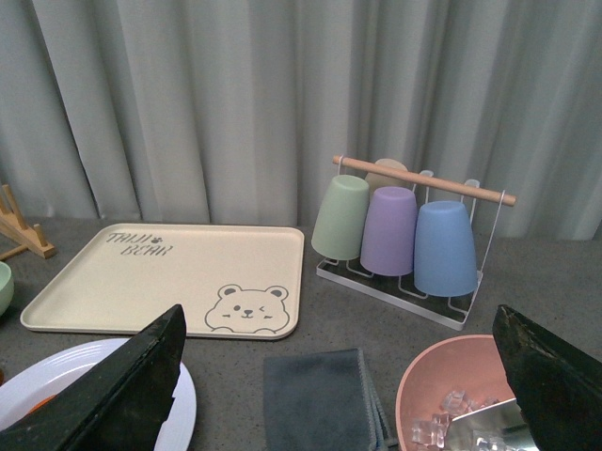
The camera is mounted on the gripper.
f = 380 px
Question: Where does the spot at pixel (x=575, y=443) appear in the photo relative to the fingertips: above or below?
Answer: below

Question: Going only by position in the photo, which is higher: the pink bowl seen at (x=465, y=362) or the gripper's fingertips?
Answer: the gripper's fingertips

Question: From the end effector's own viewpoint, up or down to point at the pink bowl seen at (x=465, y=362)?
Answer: down

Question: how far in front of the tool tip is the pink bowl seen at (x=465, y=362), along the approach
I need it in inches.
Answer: about 6.9 inches

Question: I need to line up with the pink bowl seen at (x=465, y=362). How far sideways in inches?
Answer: right 6.0 inches

